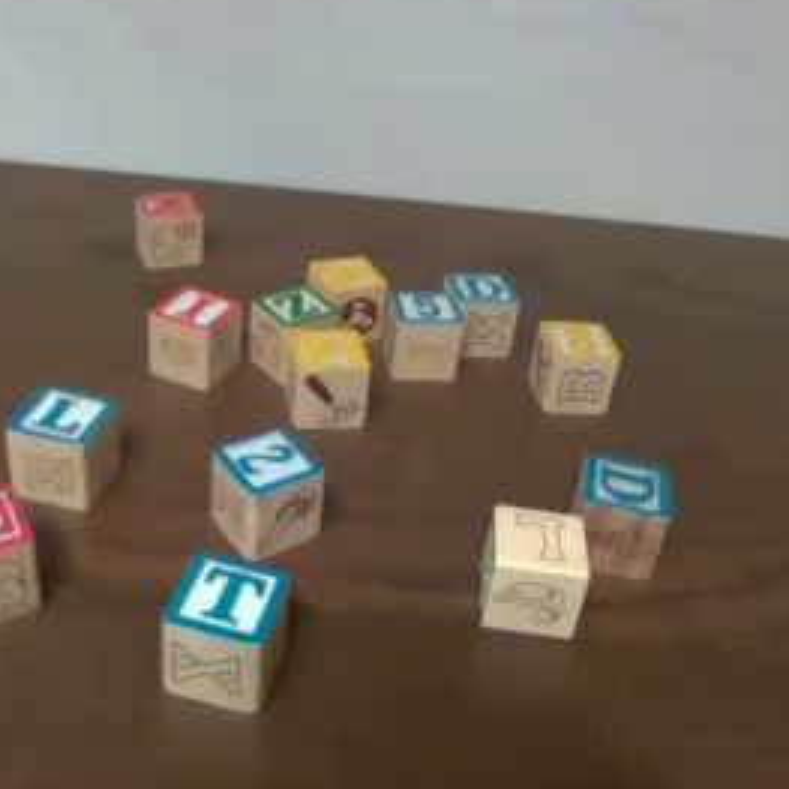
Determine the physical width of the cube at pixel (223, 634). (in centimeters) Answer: 3.4 centimetres
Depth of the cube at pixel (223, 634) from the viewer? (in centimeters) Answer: 27.2 centimetres
